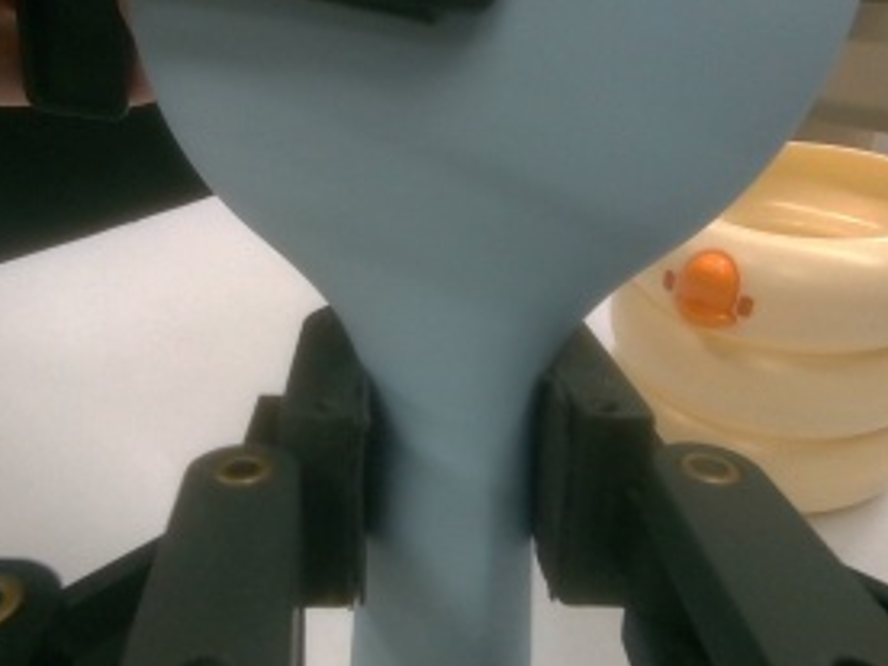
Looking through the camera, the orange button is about 7.5 inches away.
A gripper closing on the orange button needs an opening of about 0.7 inches.
